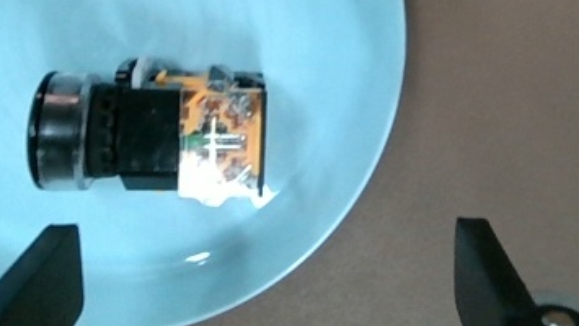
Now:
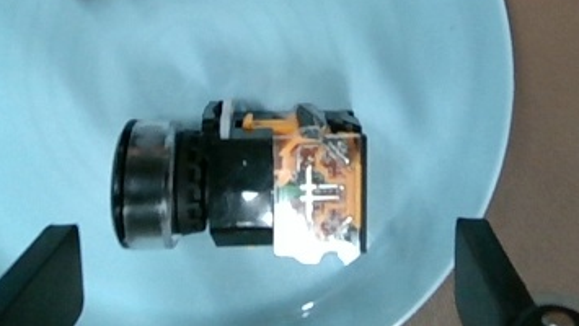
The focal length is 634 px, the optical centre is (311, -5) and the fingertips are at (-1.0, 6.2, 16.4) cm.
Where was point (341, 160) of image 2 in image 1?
[243, 113]
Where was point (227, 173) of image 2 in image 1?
[136, 120]
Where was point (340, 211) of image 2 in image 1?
[240, 159]
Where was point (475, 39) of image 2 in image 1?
[374, 11]
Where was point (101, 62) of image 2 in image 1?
[27, 19]
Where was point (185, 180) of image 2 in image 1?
[97, 126]
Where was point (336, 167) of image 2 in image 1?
[238, 118]
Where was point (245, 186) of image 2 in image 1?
[153, 133]
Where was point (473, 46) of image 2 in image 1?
[373, 17]
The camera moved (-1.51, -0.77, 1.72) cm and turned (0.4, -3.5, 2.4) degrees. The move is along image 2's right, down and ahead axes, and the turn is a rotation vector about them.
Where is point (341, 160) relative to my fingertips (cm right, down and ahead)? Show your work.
Match in image 1: (243, 113)
Lens distortion: small
With the camera's turn undone = (243, 113) rotated by (-0.4, 3.5, -2.4) degrees = (287, 119)
Shift in x = 287 - 341 = -54 px
Pixels from centre = 287 - 311 = -24 px
Depth = (focal length * move right - pixels from centre * move ahead) / shift = (634 * (-1.51) - (-24) * 1.72) / (-54) = (-957.34 - (-41.28)) / (-54) = -916.06 / (-54) = 17.0 cm
Right of the camera = (x - centre x) * depth / focal length = (341 - 311) * 17.0 / 634 = 0.8 cm
Down from the camera = (y - centre y) * depth / focal length = (160 - (-5)) * 17.0 / 634 = 4.4 cm
From the fingertips = (right, down, depth) - fingertips = (0.8, 4.4, 17.0) - (-1.0, 6.2, 16.4) = (1.8, -1.8, 0.6) cm
Between the fingers? maybe
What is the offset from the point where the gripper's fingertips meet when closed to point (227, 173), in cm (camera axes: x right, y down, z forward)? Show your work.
Match in image 1: (136, 120)
Lens distortion: small
With the camera's turn undone = (136, 120) rotated by (-0.4, 3.5, -2.4) degrees = (182, 129)
Shift in x = 182 - 227 = -45 px
Pixels from centre = 182 - 311 = -129 px
Depth = (focal length * move right - pixels from centre * move ahead) / shift = (634 * (-1.51) - (-129) * 1.72) / (-45) = (-957.34 - (-221.88)) / (-45) = -735.46 / (-45) = 16.3 cm
Right of the camera = (x - centre x) * depth / focal length = (227 - 311) * 16.3 / 634 = -2.2 cm
Down from the camera = (y - centre y) * depth / focal length = (173 - (-5)) * 16.3 / 634 = 4.6 cm
From the fingertips = (right, down, depth) - fingertips = (-2.2, 4.6, 16.3) - (-1.0, 6.2, 16.4) = (-1.2, -1.6, -0.1) cm
Between the fingers? maybe
